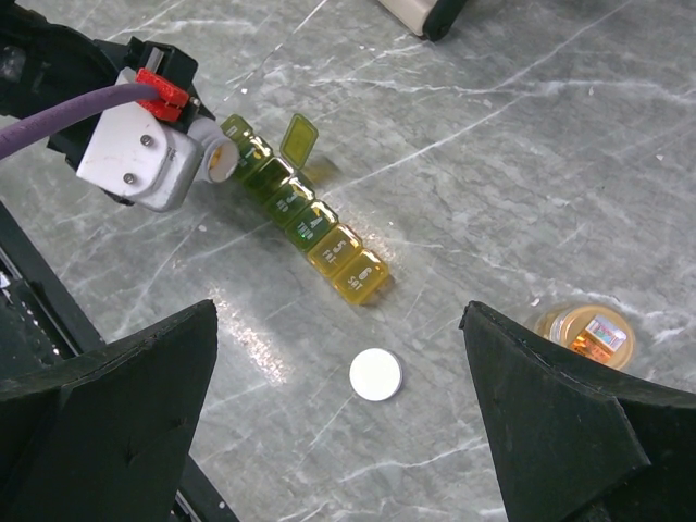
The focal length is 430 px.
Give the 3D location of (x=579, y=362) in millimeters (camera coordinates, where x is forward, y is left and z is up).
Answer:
(90, -47, -22)

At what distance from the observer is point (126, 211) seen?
0.409 meters

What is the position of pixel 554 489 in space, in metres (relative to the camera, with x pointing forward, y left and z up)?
(0.082, -0.038, -0.045)

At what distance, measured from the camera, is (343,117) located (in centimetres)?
39.1

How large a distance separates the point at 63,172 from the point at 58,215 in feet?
0.154

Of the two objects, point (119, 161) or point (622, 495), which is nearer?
point (622, 495)

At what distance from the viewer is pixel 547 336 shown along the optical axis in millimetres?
245

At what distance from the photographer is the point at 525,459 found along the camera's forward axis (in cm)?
9.6

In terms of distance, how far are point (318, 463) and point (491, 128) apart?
1.006 feet

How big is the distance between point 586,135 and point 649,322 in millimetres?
155

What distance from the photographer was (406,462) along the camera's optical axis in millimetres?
316

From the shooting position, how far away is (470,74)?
0.379 m

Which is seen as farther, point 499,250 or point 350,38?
point 350,38

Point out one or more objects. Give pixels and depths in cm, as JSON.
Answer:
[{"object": "white round cap", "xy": [375, 374], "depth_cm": 32.3}, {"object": "small amber jar", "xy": [588, 332], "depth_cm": 22.7}]

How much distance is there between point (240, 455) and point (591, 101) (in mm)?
407

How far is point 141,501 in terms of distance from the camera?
97 mm

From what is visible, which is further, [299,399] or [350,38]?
[350,38]

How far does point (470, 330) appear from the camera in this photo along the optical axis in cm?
14.2
